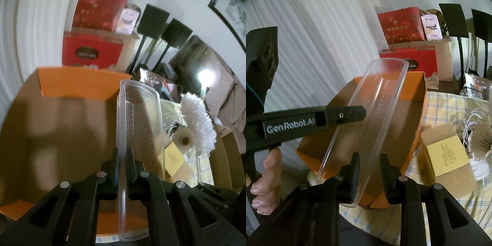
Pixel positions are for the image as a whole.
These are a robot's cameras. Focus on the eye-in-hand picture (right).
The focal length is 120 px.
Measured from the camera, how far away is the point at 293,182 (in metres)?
0.463

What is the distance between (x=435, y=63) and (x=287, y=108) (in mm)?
710

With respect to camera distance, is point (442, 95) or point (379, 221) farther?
point (442, 95)

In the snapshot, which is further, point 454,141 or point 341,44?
point 341,44

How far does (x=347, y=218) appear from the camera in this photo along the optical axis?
179mm

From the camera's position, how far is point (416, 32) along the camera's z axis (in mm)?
434

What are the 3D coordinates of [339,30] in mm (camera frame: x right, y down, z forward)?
(-108, -341, 316)

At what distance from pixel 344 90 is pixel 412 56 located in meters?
0.408

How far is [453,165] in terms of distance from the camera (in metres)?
0.118

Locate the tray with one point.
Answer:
(372, 113)

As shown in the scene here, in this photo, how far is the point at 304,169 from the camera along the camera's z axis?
0.520 metres

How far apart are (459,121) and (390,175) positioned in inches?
10.11

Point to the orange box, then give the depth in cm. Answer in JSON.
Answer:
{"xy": [411, 121], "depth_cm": 28.2}

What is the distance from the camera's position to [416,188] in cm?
6.2

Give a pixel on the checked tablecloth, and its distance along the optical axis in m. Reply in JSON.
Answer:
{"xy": [447, 106], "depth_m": 0.268}

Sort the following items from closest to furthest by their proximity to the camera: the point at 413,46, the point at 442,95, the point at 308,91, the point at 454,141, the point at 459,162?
the point at 459,162 → the point at 454,141 → the point at 442,95 → the point at 308,91 → the point at 413,46

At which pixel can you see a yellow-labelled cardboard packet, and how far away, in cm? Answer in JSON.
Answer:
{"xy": [447, 153], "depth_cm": 13.2}

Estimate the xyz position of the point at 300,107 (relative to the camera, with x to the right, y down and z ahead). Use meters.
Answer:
(-0.291, -0.068, 0.428)

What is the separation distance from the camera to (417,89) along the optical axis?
28.6 centimetres

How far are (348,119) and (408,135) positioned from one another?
0.175 metres

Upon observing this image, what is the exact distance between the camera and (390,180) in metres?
0.074
